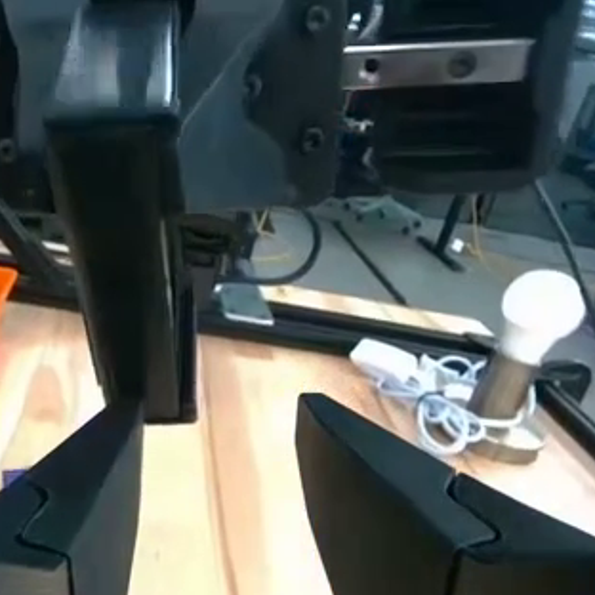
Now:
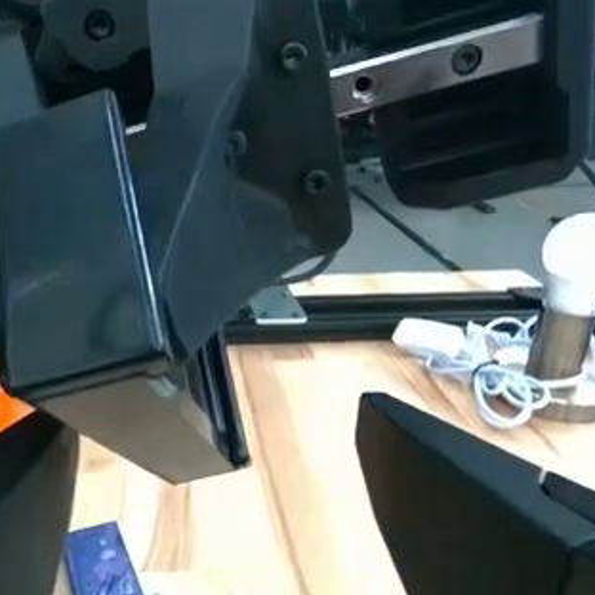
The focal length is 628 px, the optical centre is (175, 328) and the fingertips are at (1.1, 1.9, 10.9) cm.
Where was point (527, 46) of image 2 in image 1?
[515, 66]
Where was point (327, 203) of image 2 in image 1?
[317, 161]
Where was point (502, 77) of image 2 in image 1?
[489, 88]
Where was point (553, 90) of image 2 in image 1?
[528, 111]
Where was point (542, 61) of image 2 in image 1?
[524, 82]
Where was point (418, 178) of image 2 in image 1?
[400, 163]
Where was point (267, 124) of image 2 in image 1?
[281, 77]
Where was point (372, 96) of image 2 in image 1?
[377, 78]
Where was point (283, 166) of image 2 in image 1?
[287, 118]
